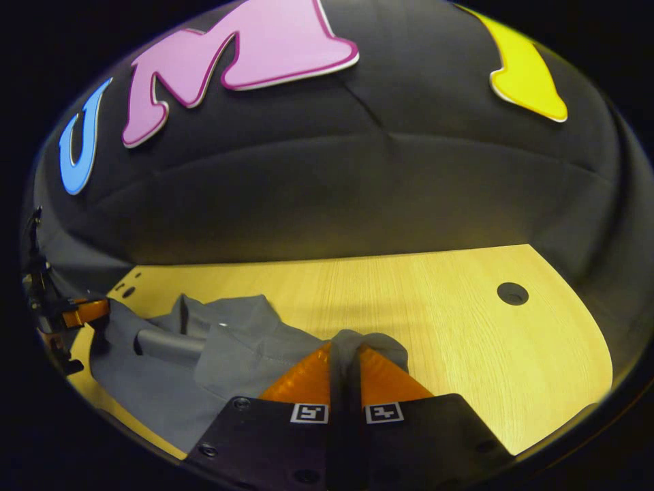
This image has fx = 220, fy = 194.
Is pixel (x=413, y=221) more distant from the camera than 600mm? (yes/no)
no
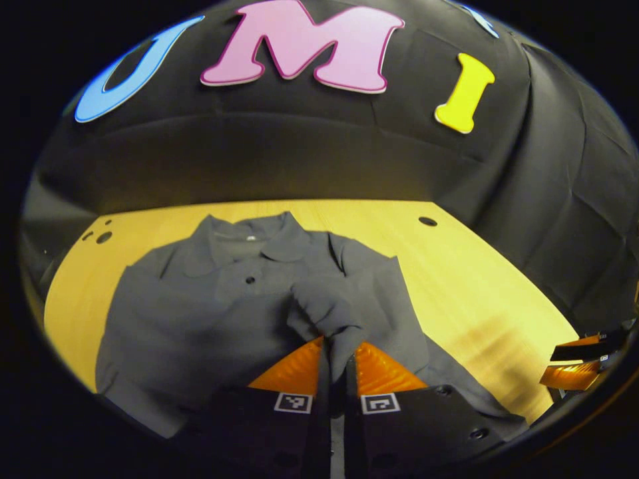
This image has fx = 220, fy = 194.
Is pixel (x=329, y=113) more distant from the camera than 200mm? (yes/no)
yes
